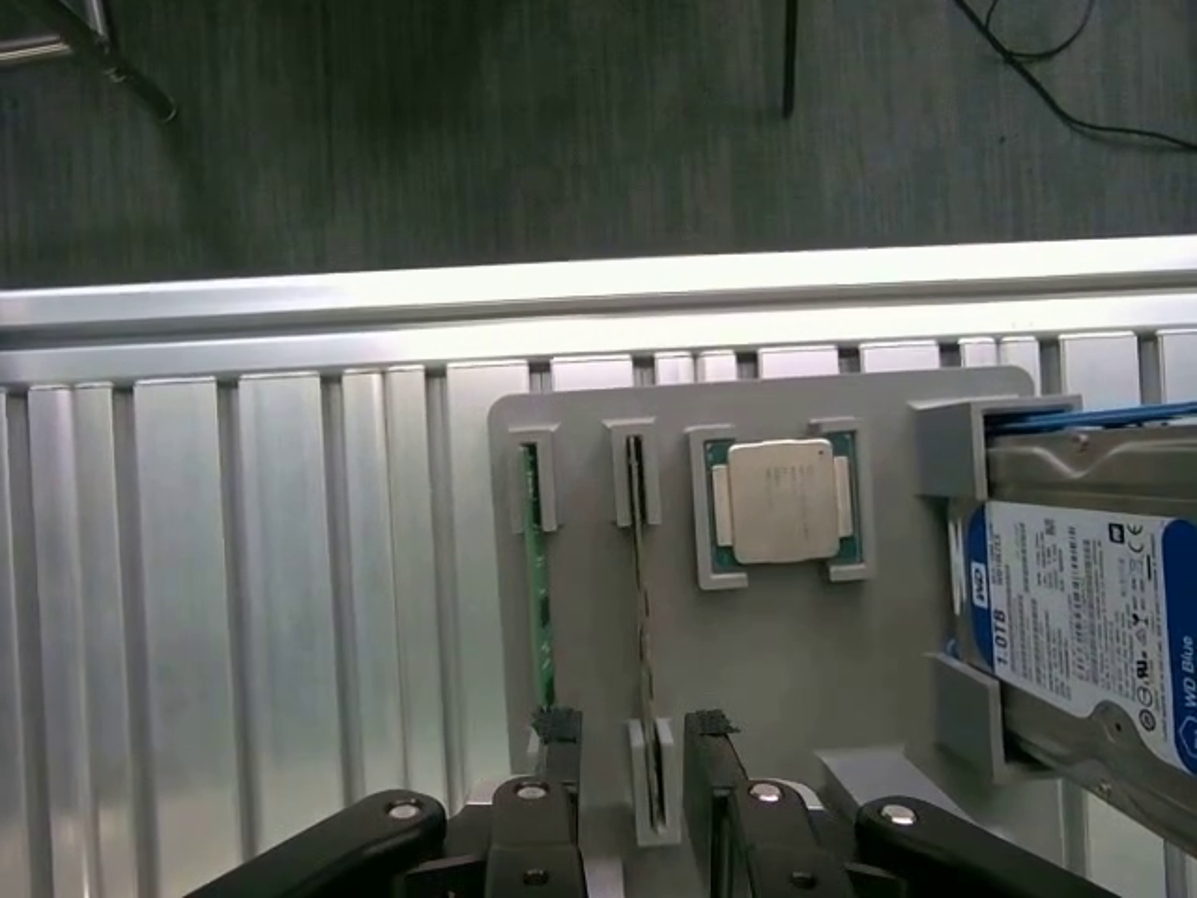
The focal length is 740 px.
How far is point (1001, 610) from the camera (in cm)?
23.9
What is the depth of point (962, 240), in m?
1.153
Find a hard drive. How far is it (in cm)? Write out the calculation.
Pixel: (1074, 565)
Edges: (1074, 431), (1074, 779)
Apparent size = 779 − 431 = 348 px
Physical size ≈ 10.0 cm
Depth = focal length × physical size ÷ apparent size = 740 × 10.0 ÷ 348 = 21.3 cm
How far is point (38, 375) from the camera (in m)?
0.276
